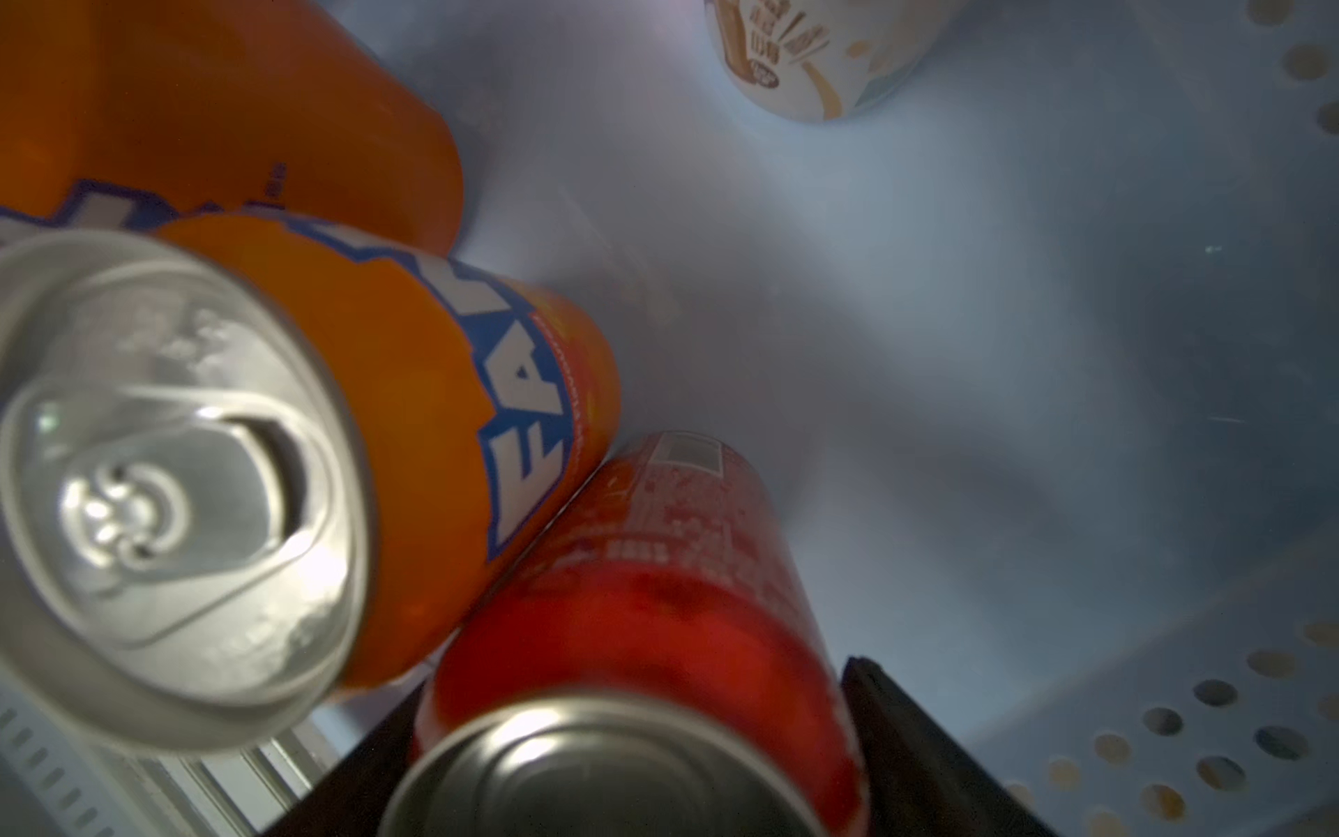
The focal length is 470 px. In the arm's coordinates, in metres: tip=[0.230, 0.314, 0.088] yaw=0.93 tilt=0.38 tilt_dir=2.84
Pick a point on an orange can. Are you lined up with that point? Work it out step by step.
Orange can: pixel (174, 106)
Spot straight below the gripper: (689, 551)
Gap right in the picture ≈ -0.071 m
Gap up in the picture ≈ 0.097 m
Picture right, in the arm's axes = (cos(yaw), sin(yaw)) = (cos(0.93), sin(0.93)) = (0.598, 0.802)
Picture up, in the arm's axes = (-sin(yaw), cos(yaw)) = (-0.802, 0.598)
Move = gap right × picture right + gap up × picture up = -0.071 × (0.598, 0.802) + 0.097 × (-0.802, 0.598) = (-0.120, 0.001) m
Target = tip + move = (0.230, 0.314) + (-0.120, 0.001) = (0.110, 0.315) m
Length of the move = √((-0.120)² + 0.001²) = 0.120 m
Lined up (within 0.02 m)? 0.120 ≥ 0.02, so no
